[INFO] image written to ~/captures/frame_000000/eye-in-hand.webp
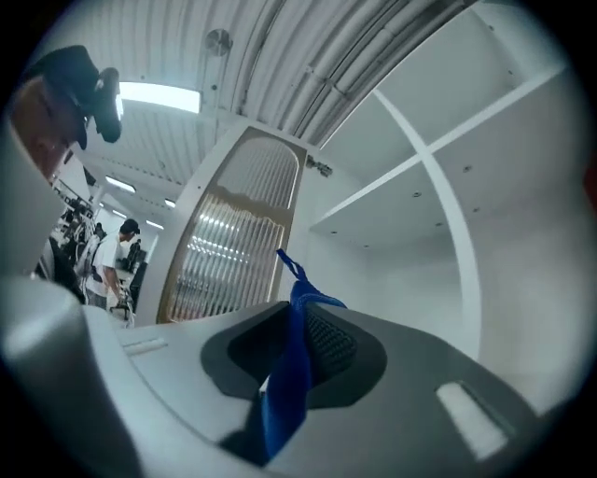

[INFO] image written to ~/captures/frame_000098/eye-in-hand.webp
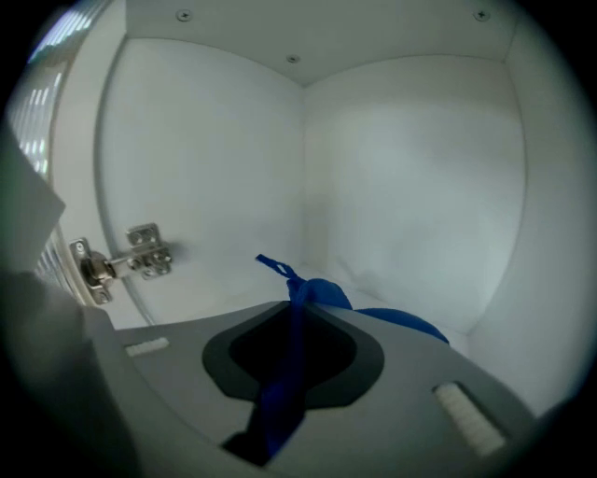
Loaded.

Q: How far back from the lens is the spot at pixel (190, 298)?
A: Roughly 12.7 cm.
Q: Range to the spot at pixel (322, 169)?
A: Roughly 18.1 cm.
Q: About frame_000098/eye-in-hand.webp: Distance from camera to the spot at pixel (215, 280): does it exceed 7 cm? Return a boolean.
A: True
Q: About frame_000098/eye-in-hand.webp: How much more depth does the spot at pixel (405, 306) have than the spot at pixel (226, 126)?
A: Roughly 3.5 cm.
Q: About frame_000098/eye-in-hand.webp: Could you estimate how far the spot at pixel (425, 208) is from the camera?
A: Roughly 11.1 cm.
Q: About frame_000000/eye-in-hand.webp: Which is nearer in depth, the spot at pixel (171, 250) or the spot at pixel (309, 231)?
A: The spot at pixel (171, 250).
